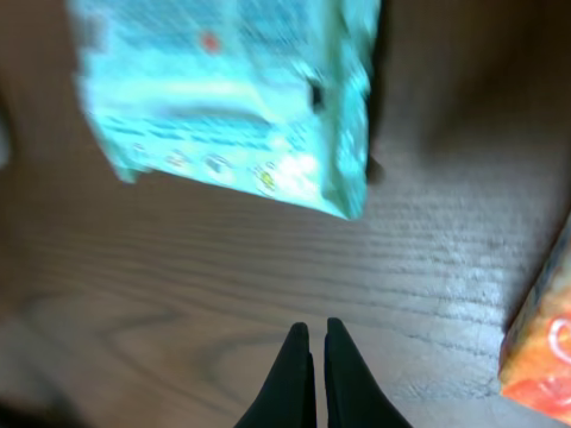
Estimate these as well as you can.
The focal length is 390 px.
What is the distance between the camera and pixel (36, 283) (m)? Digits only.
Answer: 0.31
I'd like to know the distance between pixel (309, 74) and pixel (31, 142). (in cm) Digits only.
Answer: 20
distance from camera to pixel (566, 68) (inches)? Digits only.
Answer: 4
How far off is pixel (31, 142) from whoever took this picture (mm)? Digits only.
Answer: 236
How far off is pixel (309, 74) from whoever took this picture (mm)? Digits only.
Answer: 108
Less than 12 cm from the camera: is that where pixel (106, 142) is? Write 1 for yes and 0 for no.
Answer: 0
